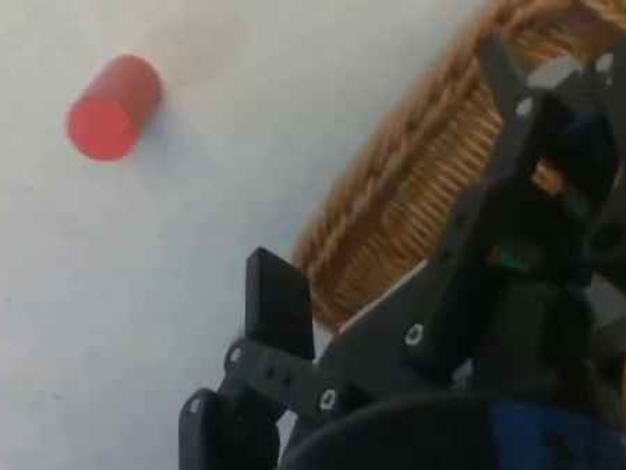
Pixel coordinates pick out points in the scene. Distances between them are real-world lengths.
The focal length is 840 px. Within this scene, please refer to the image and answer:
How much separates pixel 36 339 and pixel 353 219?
217 millimetres

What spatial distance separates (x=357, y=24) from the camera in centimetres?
38.9

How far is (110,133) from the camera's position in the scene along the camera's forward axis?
0.356 meters

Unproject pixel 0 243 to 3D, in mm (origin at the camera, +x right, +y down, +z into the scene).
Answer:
(-167, 4, 449)

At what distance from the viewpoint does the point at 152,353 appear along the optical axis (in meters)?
0.481

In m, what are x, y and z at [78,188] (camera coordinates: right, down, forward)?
(-0.120, -0.024, 0.433)

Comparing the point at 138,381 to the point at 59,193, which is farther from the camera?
the point at 138,381

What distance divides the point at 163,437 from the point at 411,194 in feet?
0.730

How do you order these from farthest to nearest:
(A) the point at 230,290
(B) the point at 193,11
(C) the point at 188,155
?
(A) the point at 230,290
(C) the point at 188,155
(B) the point at 193,11

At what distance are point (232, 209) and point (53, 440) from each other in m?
0.200

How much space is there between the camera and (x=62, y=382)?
0.493m

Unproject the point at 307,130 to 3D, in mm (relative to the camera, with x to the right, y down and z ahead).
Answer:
(-3, -51, 414)

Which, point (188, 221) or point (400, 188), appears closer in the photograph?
point (400, 188)

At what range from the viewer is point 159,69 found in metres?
0.401

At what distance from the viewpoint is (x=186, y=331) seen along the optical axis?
0.473m

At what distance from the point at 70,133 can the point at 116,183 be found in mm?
76

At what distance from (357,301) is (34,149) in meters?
0.178

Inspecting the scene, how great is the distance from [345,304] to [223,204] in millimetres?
85

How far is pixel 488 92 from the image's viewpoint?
14.93 inches

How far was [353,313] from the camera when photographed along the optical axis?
40.1 cm

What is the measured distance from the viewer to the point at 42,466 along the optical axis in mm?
526

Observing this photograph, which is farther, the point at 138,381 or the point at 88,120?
the point at 138,381

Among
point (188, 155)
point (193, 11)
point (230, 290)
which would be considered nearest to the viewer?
point (193, 11)
